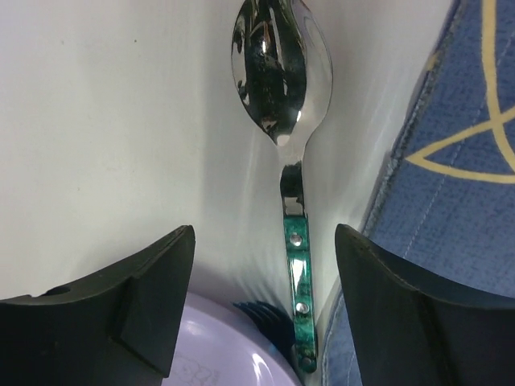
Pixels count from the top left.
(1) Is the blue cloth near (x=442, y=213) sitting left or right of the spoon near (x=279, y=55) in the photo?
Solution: right
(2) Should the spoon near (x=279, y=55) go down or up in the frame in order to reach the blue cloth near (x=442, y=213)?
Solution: down
